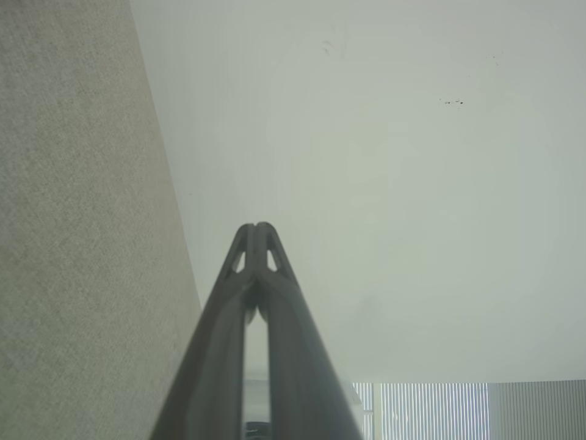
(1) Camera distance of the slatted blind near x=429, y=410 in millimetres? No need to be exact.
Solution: Relative to the camera, the slatted blind near x=429, y=410 sits at a depth of 1115 mm.
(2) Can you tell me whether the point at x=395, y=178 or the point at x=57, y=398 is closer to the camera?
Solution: Of the two, the point at x=395, y=178 and the point at x=57, y=398, the one nearest the camera is the point at x=57, y=398.
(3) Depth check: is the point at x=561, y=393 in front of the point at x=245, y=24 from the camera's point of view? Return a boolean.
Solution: False
